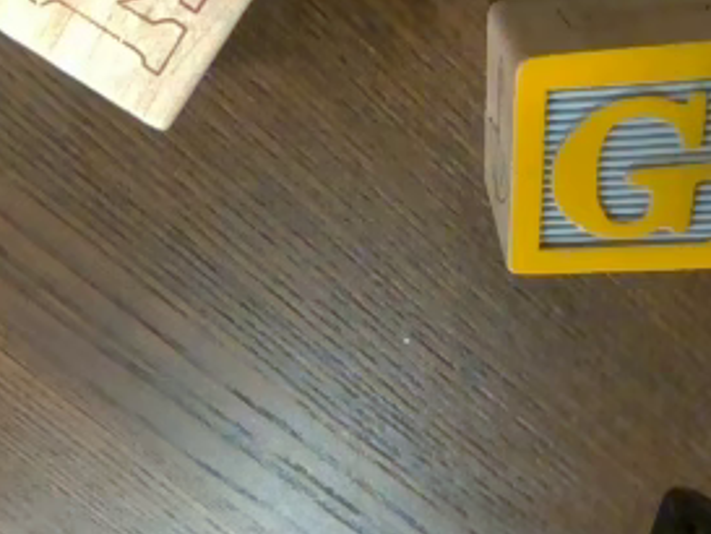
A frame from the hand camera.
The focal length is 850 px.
Q1. Tell me the distance from the viewpoint to the spot at (399, 66). Roughly is fine.
A1. 14 cm

Q2. Tell me the distance from the viewpoint to the spot at (298, 313). Roughly is fine.
A2. 16 cm

Q3. Tell me the distance from the viewpoint to the spot at (548, 397). Roughly is fine.
A3. 17 cm

Q4. Tell me the distance from the viewpoint to the spot at (345, 108). Roughly is fine.
A4. 14 cm

Q5. Tell me the distance from the viewpoint to the spot at (230, 306). Roughly is fine.
A5. 16 cm

Q6. Tell me the distance from the viewpoint to the spot at (308, 50). Roughly is fine.
A6. 14 cm

Q7. Let me know the depth of the spot at (139, 306). Roughly is fine.
A7. 16 cm

